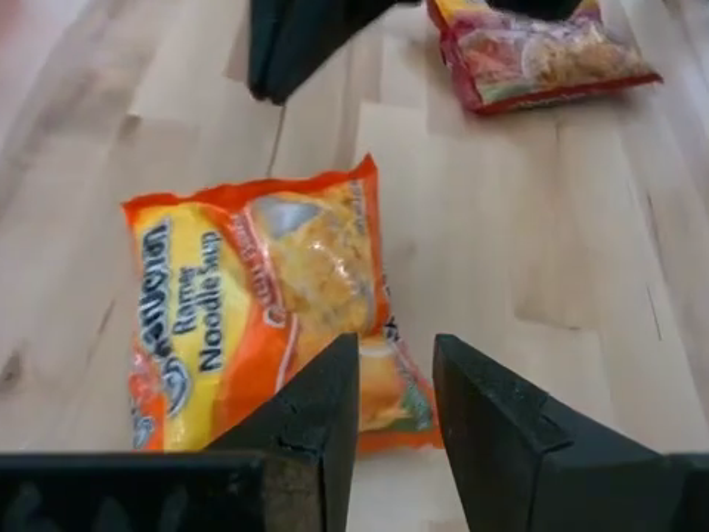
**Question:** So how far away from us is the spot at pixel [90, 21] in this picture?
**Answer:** About 12.3 inches

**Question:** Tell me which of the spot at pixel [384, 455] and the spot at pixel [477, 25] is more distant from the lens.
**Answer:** The spot at pixel [477, 25]

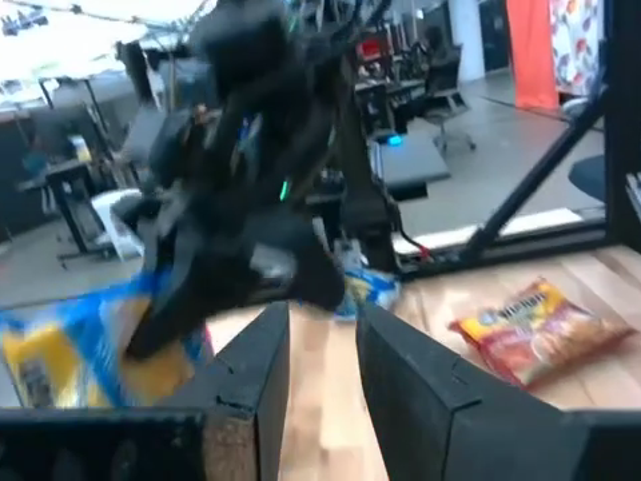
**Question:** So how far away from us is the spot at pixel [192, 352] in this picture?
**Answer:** About 9.8 inches

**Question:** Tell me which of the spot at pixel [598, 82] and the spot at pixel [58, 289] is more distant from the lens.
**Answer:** The spot at pixel [58, 289]

